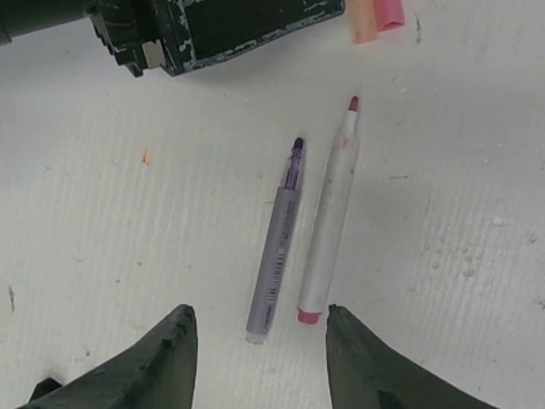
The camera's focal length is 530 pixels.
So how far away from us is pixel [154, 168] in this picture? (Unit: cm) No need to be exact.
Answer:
Roughly 28 centimetres.
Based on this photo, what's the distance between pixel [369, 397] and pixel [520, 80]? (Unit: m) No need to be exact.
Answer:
About 0.21 metres apart.
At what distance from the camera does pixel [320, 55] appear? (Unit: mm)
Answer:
Close to 263 millimetres.
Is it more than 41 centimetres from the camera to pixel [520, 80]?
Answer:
No
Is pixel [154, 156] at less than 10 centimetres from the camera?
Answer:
No
